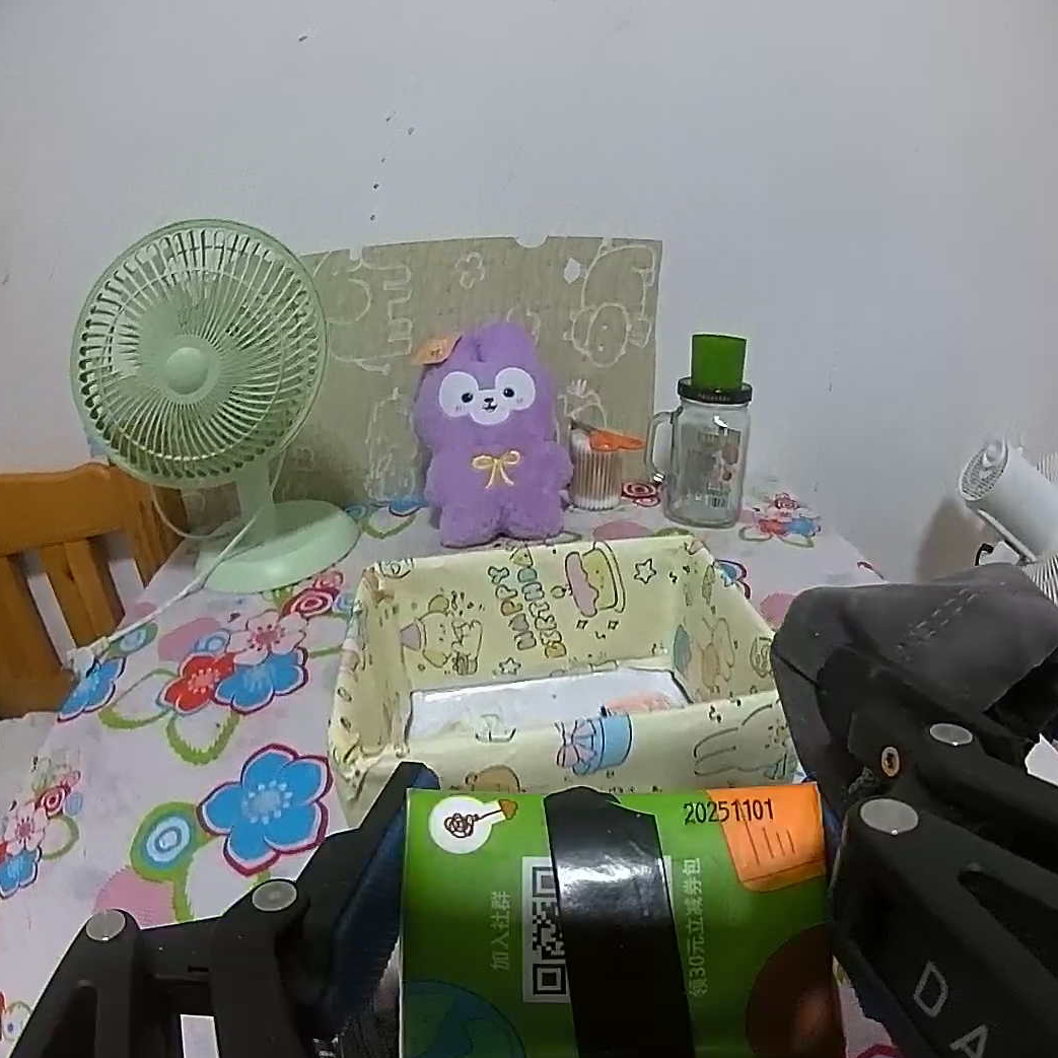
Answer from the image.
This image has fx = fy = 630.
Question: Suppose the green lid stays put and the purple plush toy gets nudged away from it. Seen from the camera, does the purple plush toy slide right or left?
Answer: Left

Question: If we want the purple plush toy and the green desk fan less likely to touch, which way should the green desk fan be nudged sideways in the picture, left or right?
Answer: Left

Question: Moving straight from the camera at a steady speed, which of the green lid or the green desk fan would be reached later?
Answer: The green lid

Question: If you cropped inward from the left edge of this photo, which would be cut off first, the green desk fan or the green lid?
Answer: The green desk fan

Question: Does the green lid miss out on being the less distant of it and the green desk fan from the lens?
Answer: Yes

